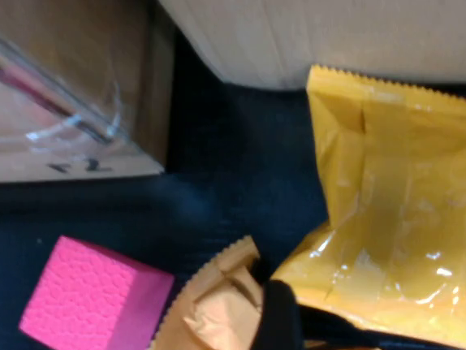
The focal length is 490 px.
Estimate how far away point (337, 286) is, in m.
0.182
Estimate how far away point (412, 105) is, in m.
0.190
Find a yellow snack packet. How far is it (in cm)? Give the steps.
Position in the image: (381, 222)
Edges: (369, 328), (412, 86)
Span in pixels = √((412 − 369)² + (328 − 86)²) = 246 px
Physical span ≈ 9.4 cm
Distance from the camera = focal length × physical span ÷ span in pixels = 490 × 9.4 ÷ 246 = 18.7 cm
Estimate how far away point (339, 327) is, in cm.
20.6
